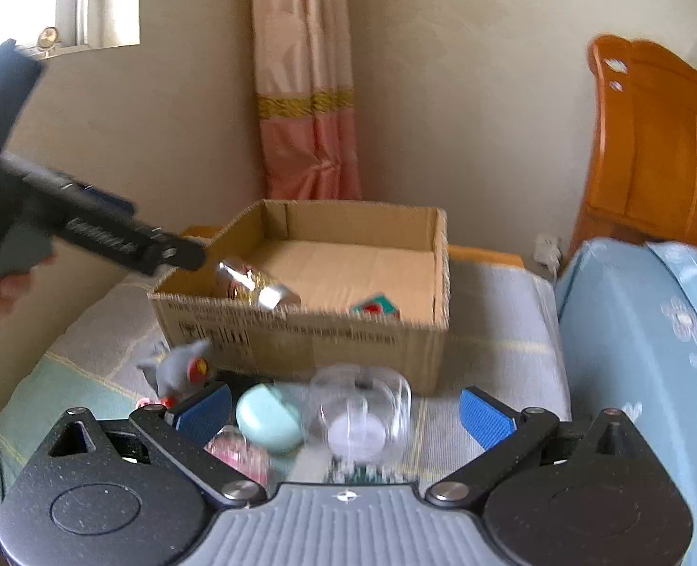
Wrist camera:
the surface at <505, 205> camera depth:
1.050 meters.
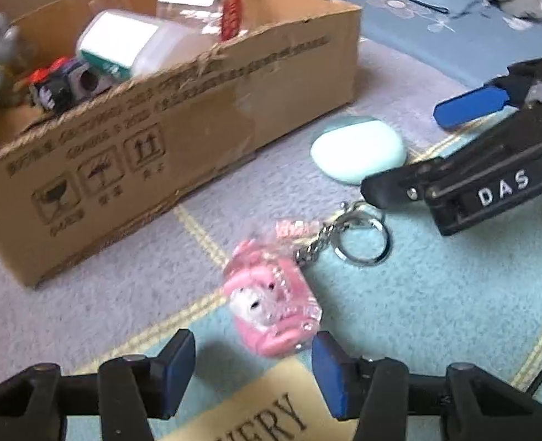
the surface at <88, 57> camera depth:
0.224 meters.
